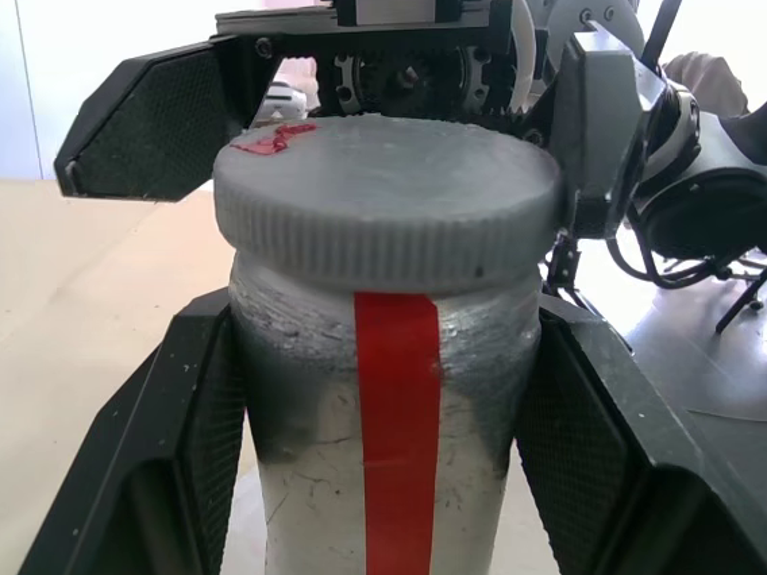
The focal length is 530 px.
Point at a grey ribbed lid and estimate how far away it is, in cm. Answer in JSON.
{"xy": [372, 204], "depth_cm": 6.1}
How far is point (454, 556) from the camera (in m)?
0.083
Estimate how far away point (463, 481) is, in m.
0.075
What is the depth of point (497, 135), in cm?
8.6
